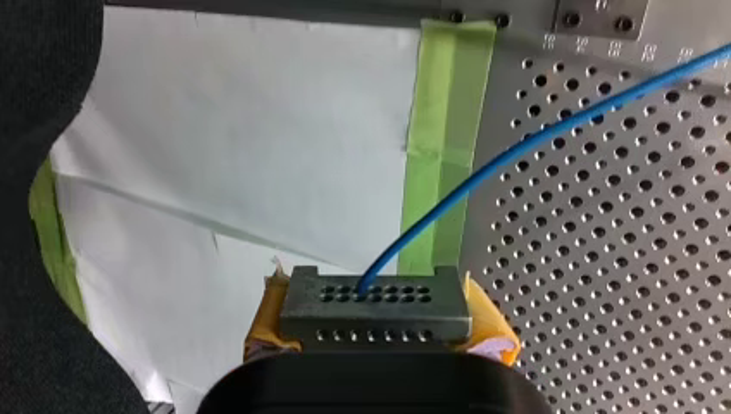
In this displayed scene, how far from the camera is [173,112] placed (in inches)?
18.07

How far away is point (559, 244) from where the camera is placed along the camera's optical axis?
0.384 meters

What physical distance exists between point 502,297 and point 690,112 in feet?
0.602

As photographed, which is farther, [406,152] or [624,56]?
[406,152]

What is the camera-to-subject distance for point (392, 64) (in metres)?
0.375

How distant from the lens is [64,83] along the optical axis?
1.516 ft

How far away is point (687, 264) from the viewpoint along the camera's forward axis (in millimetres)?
361

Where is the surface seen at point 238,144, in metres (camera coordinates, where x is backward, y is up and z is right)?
(-0.446, 0.067, -0.111)

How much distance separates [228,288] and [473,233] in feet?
0.844

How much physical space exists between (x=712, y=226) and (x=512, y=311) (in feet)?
0.494

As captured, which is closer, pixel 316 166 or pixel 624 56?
pixel 624 56

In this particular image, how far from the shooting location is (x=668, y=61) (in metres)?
0.318

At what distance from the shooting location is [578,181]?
363mm

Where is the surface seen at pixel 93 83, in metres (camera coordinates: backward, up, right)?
(-0.478, 0.127, -0.251)

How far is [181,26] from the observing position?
16.68 inches

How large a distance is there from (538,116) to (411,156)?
0.095m

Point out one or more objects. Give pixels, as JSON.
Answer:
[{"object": "cable", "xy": [483, 168]}, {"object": "connector", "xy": [376, 302]}]

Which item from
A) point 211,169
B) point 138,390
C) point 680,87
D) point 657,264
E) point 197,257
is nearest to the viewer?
point 680,87
